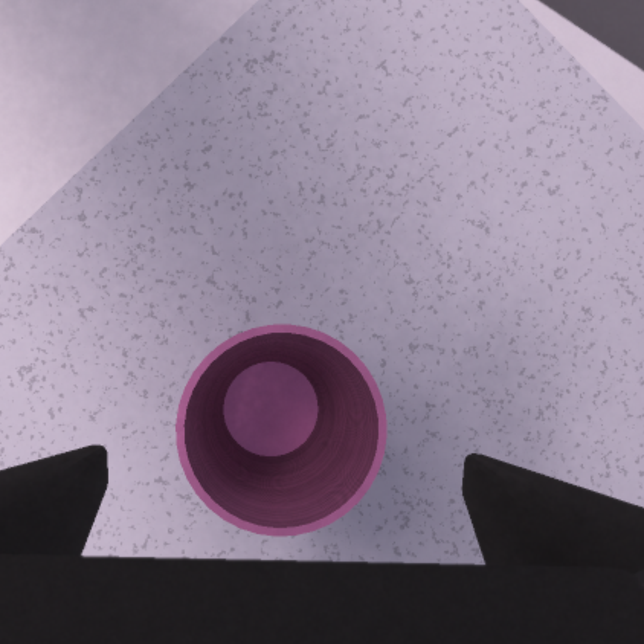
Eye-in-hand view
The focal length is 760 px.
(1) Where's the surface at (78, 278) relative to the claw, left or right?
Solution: Left
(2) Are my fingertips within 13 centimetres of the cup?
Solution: No
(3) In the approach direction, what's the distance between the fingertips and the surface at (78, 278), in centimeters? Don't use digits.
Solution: Twenty-five centimetres
